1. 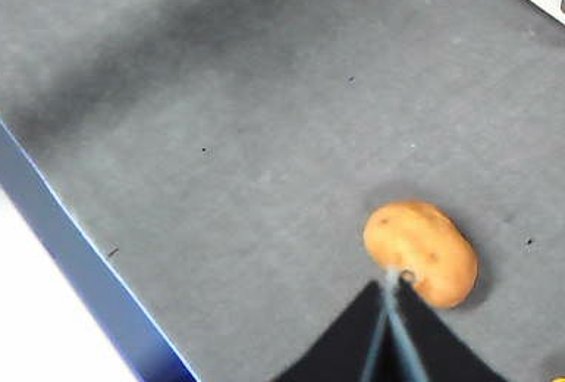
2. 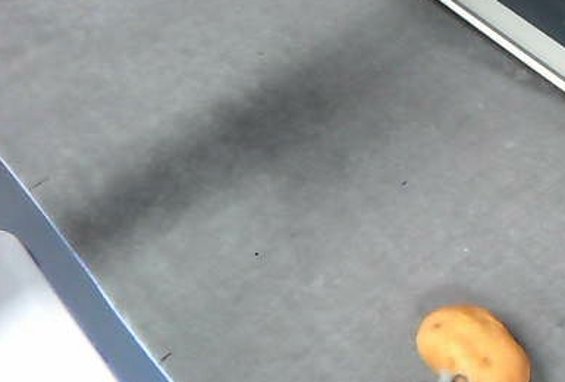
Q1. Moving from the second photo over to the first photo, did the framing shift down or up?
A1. down

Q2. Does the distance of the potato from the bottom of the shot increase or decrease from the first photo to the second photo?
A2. decrease

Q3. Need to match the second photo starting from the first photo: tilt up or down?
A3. up

